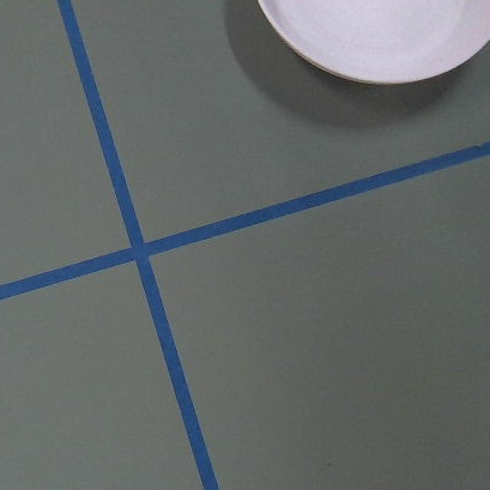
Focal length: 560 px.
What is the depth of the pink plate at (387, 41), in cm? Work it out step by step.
Actual size ≈ 14.8 cm
Edge pixels: (285, 41), (487, 41)
Size in pixels = 487 - 285 = 202 px
Depth = focal length · actual size / size in pixels = 560 · 14.8 / 202 = 41.0 cm
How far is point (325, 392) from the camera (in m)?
0.40
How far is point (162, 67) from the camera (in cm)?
42.6
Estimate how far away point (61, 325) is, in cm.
40.3
